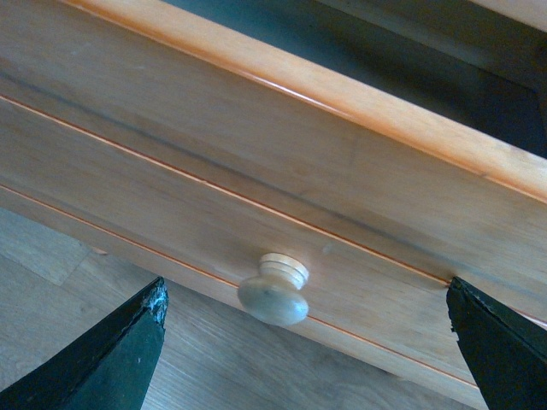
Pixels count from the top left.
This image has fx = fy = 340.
Measured from the fingertips in the gripper frame, the drawer near x=282, y=171 lies 6 mm left, 39 mm up and 6 mm back.
